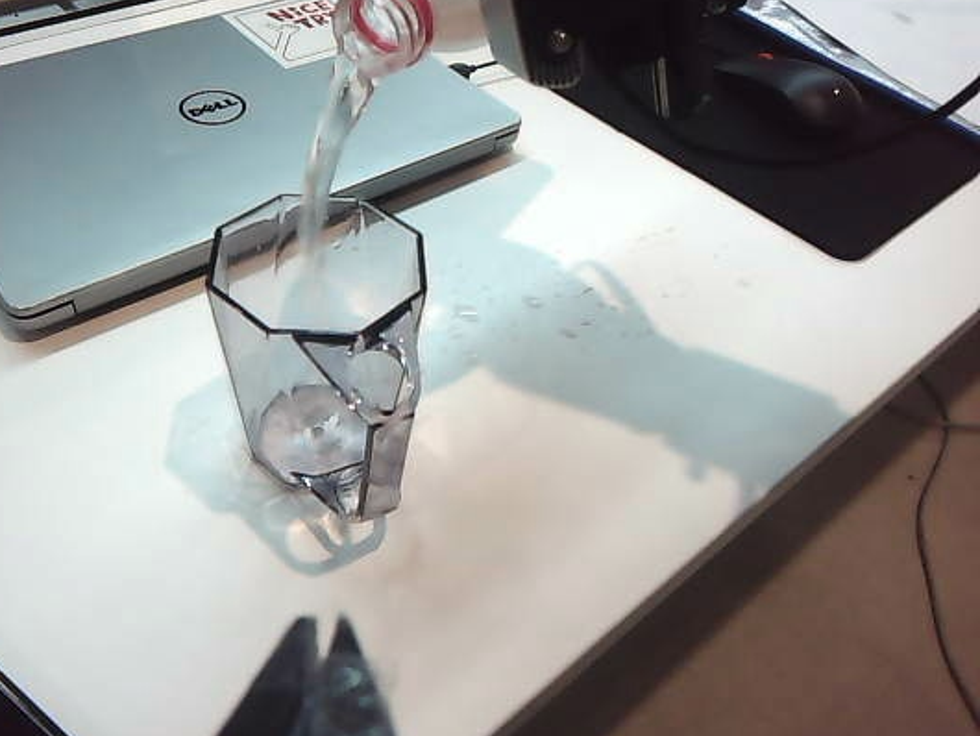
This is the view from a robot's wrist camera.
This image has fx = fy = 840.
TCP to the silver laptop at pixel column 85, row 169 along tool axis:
37.5 centimeters
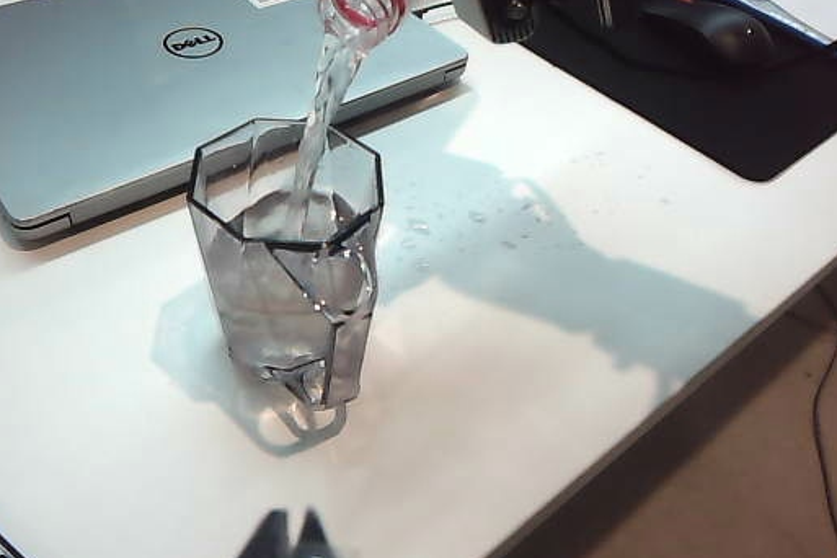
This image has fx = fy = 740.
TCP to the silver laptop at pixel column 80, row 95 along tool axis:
37.8 centimeters
